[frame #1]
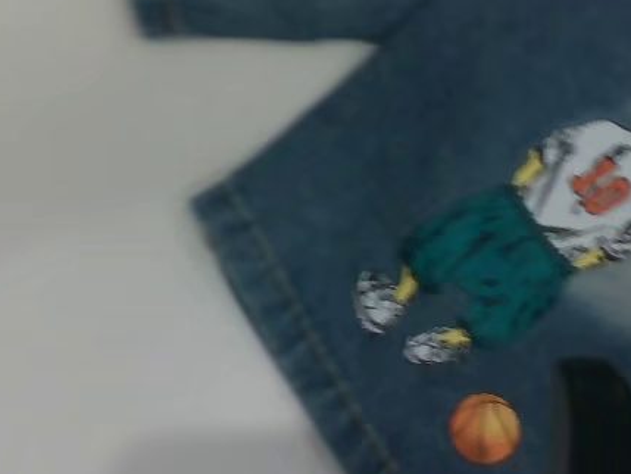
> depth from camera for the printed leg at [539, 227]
approximately 0.384 metres
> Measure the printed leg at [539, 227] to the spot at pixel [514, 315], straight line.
approximately 0.040 metres
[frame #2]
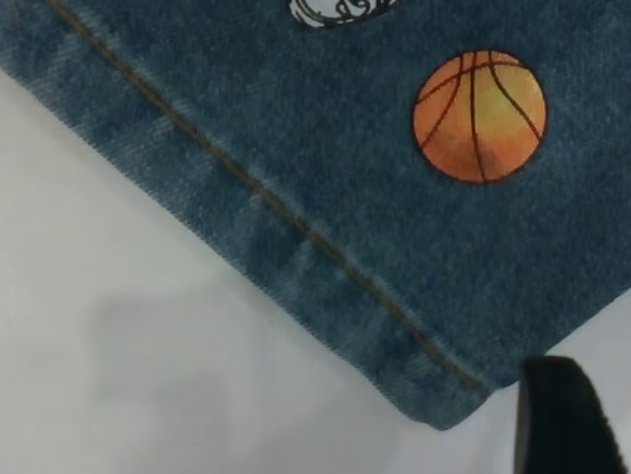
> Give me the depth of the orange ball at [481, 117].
approximately 0.189 metres
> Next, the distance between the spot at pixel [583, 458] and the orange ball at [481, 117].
approximately 0.106 metres
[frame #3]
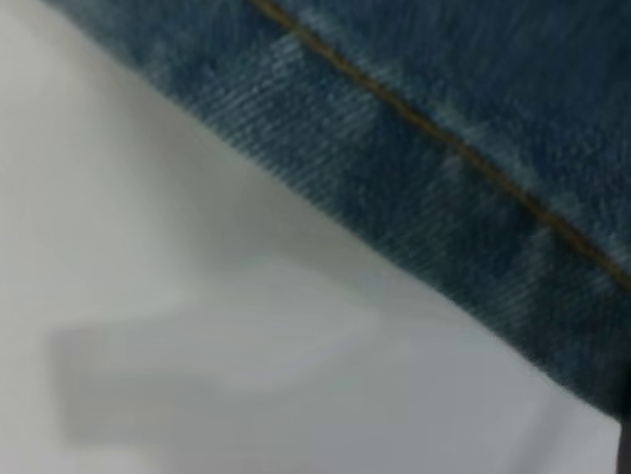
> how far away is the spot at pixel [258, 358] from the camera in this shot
approximately 0.140 metres
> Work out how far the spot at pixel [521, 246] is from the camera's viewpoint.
approximately 0.122 metres
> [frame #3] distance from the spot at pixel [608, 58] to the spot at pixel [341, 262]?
approximately 0.047 metres
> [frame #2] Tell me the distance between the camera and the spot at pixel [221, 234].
approximately 0.194 metres
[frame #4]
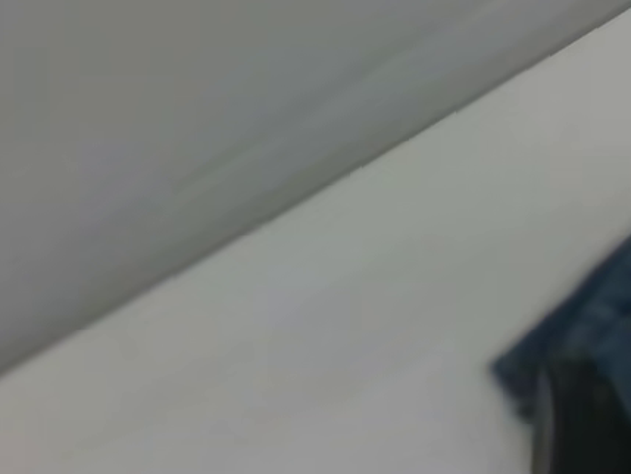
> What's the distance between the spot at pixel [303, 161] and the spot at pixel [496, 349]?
approximately 0.243 metres
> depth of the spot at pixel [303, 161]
approximately 0.797 metres
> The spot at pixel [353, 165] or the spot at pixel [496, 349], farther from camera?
the spot at pixel [353, 165]
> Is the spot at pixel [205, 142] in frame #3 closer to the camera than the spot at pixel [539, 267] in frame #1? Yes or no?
yes
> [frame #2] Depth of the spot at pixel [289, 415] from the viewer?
approximately 0.210 metres
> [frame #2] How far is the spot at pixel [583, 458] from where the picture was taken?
approximately 0.095 metres
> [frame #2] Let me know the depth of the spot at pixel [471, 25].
approximately 0.183 metres
